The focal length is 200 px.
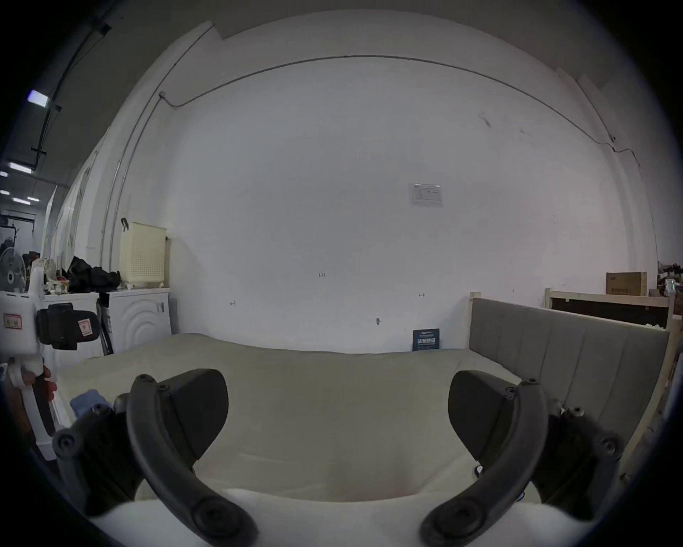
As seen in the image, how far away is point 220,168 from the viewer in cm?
133.7

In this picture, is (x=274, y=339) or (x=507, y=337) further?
(x=274, y=339)

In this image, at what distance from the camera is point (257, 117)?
1.327 metres

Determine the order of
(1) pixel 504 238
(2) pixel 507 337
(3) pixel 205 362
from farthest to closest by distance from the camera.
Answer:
(1) pixel 504 238 → (3) pixel 205 362 → (2) pixel 507 337

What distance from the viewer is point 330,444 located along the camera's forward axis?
1.332ft

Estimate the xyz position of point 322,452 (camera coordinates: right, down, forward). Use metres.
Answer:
(-0.048, 0.448, 0.377)

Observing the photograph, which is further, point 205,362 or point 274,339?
point 274,339

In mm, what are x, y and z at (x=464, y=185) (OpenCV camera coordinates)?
(867, -624, 1177)

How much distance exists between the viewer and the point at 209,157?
4.446 ft

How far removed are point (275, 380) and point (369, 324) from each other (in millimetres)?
649

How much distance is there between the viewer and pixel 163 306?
1149mm

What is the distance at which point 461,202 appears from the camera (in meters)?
1.176

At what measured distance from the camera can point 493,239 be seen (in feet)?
3.761

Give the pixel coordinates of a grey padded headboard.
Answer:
(561, 355)

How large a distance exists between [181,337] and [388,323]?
1462 millimetres

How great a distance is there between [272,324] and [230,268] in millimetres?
495

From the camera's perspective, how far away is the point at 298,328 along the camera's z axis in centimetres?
123.5

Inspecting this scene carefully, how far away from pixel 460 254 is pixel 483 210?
393mm
